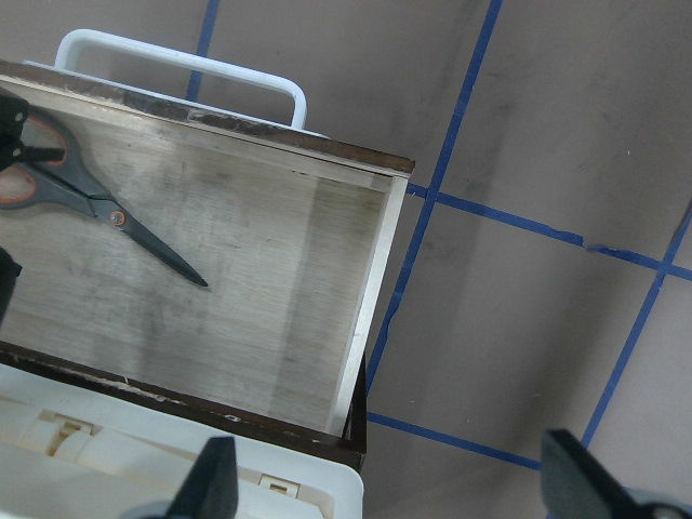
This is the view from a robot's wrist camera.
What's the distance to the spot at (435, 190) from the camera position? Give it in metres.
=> ~0.477 m.
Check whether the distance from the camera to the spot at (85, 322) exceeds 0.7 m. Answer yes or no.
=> No.
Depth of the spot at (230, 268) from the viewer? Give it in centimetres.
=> ~37.5 cm.
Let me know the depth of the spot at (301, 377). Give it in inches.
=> ~15.1 in.
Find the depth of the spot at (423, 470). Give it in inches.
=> ~21.2 in.
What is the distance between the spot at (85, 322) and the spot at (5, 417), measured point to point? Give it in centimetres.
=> ~12.4 cm.
